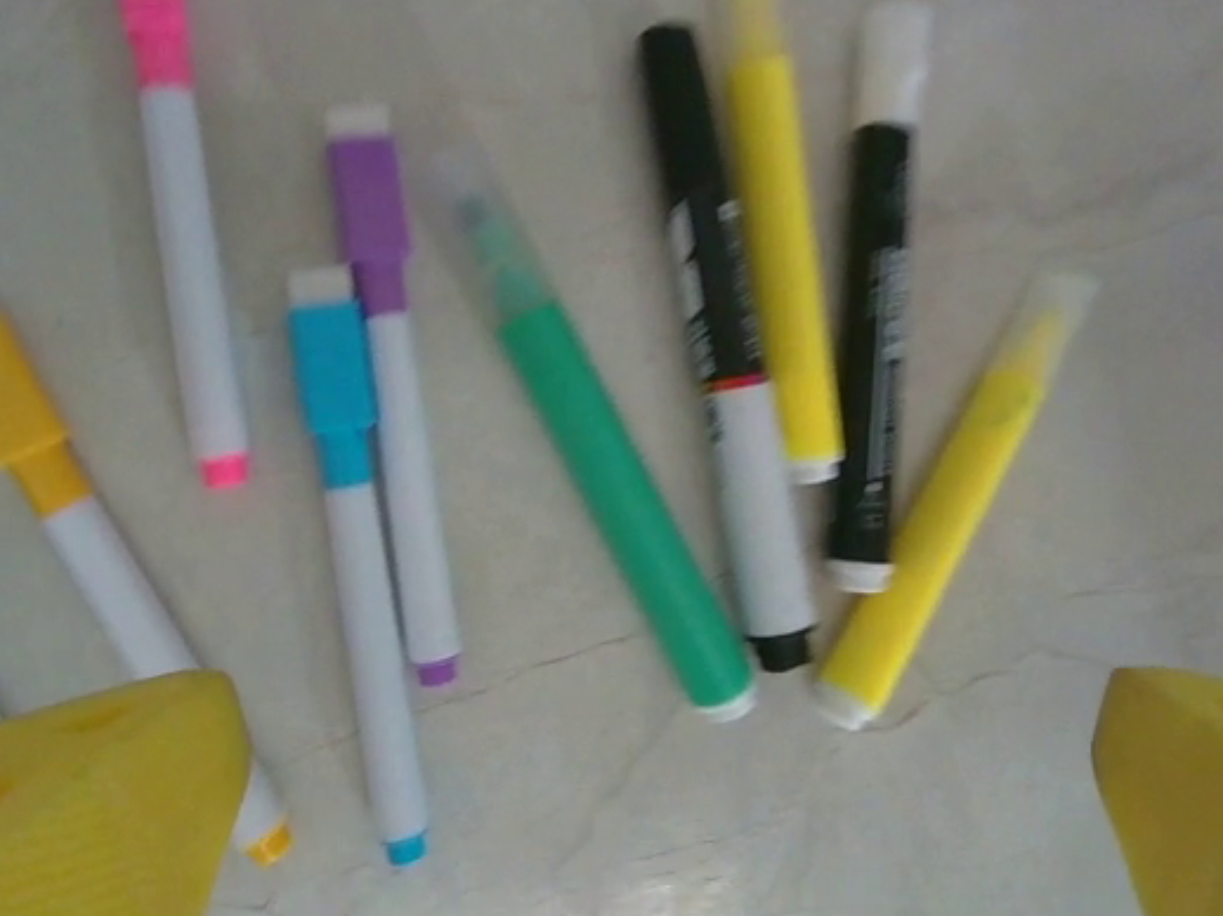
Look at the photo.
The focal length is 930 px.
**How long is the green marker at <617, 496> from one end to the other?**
133mm

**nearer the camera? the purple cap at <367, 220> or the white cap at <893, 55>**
the purple cap

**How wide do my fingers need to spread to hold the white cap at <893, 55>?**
18mm

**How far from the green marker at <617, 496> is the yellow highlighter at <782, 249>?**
68mm

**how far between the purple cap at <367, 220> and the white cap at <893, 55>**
137mm

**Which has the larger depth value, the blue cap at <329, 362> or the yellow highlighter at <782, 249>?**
the yellow highlighter

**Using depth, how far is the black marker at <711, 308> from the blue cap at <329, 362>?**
80mm

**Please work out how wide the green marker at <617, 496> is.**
15mm

